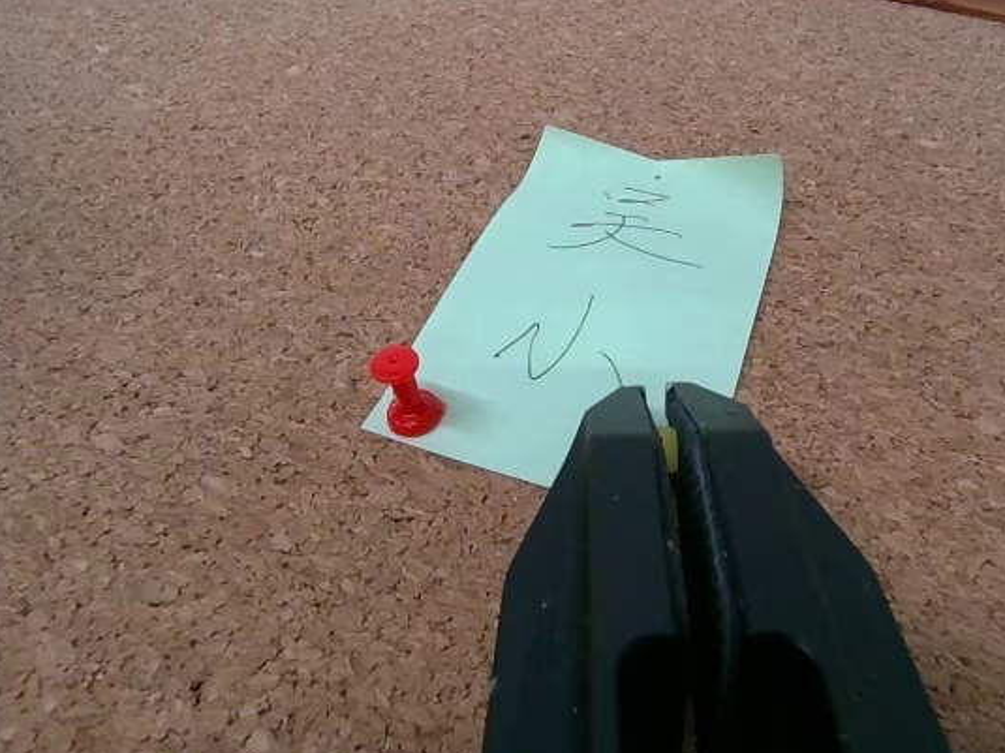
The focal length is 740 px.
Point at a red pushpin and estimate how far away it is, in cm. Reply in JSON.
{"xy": [410, 391], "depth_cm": 10.6}
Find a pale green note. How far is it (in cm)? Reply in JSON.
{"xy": [611, 299], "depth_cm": 12.6}
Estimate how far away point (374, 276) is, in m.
0.131
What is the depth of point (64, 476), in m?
0.106
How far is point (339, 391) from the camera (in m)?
0.115
